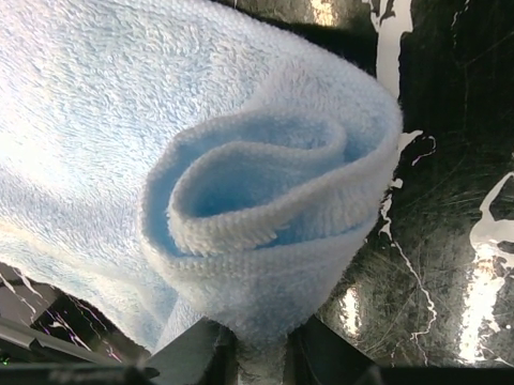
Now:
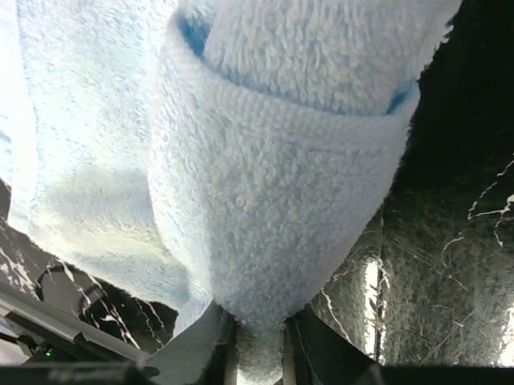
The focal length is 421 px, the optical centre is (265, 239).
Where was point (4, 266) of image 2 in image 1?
out of view
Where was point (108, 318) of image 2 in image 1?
[55, 324]
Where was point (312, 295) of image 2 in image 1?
moved
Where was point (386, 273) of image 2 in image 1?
hidden
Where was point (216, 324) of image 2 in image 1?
on the gripper
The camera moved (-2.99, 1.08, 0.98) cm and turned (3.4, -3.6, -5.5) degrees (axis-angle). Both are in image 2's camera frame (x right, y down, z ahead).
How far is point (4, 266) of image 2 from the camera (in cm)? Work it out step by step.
In image 1: out of view, so can't triangulate
Depth by eye ≈ 40.0 cm
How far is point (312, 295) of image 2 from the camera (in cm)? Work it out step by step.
In image 1: it moved, so can't triangulate
Depth by eye ≈ 11.9 cm
